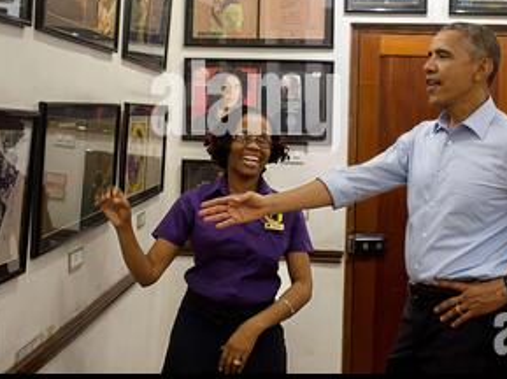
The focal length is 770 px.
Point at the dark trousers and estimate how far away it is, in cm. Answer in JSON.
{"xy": [449, 341], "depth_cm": 229.6}
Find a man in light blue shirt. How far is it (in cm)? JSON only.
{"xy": [458, 209], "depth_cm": 231.5}
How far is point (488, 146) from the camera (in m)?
2.31
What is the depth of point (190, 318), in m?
2.46
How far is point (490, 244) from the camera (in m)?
2.31
